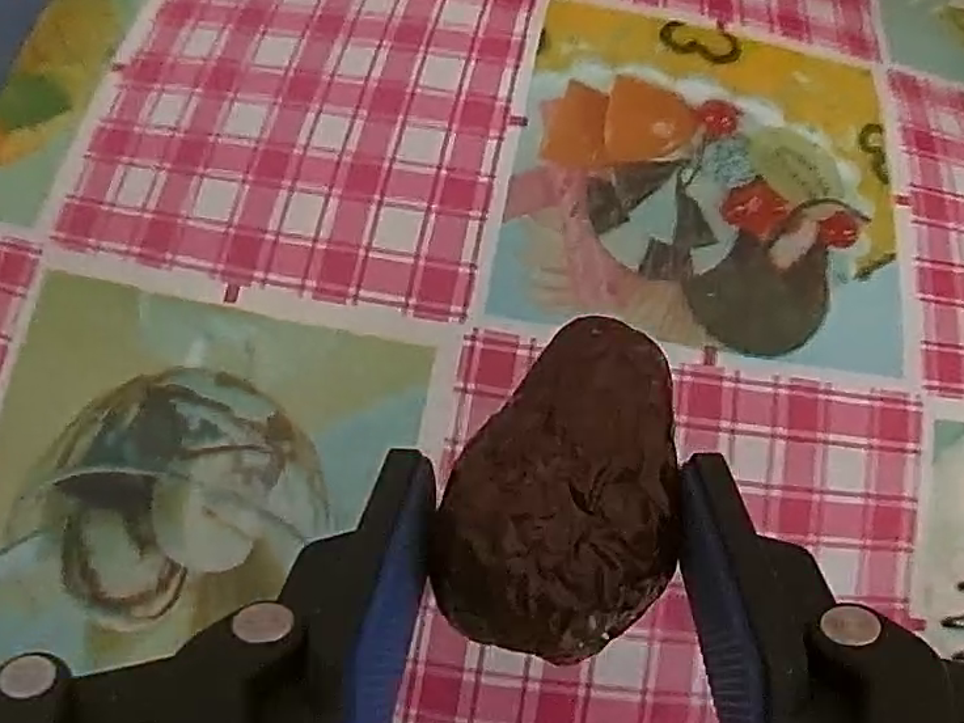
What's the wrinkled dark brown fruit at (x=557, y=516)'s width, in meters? 0.034 meters
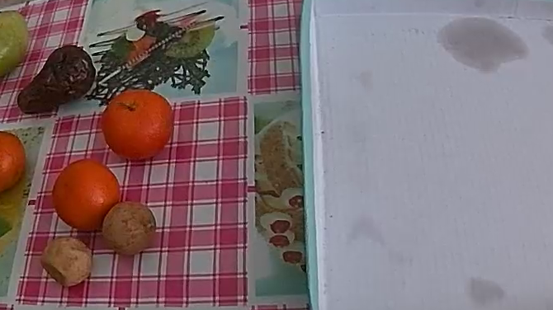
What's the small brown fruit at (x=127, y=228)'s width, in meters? 0.025 meters
